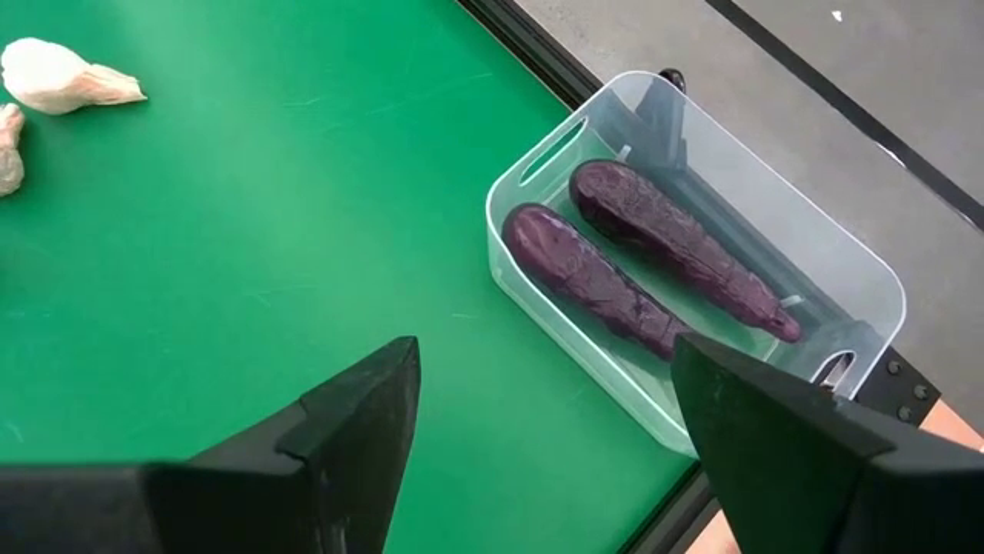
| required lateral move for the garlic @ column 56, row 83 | left |
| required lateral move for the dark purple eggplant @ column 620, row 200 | right |
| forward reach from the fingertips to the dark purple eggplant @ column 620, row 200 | 20 cm |
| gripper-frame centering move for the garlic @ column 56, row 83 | 27 cm left, 6 cm up |
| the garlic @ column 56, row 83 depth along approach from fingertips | 22 cm |
